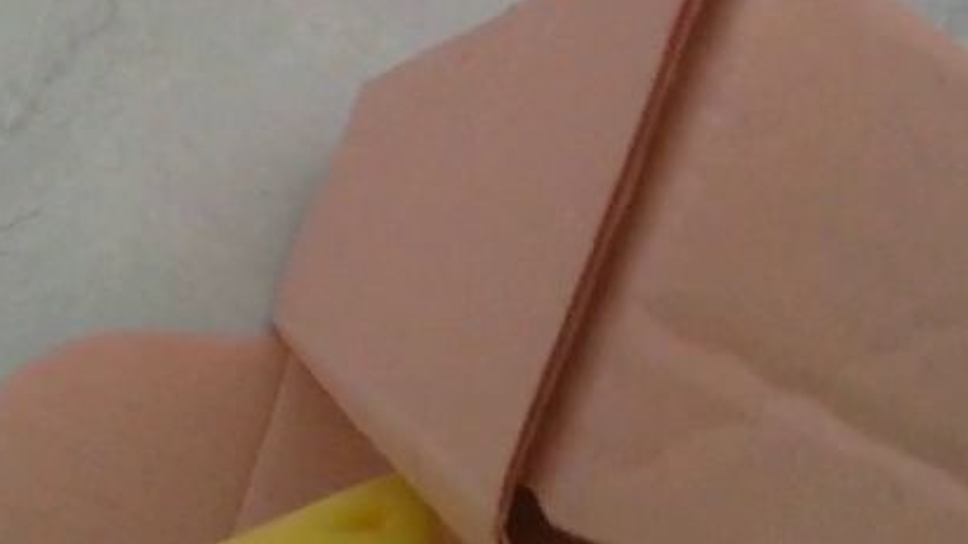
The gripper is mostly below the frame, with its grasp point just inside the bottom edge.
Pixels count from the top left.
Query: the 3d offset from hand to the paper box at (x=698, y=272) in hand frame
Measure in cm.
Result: Shift 1.2 cm to the right, 4.4 cm up and 2.4 cm back.
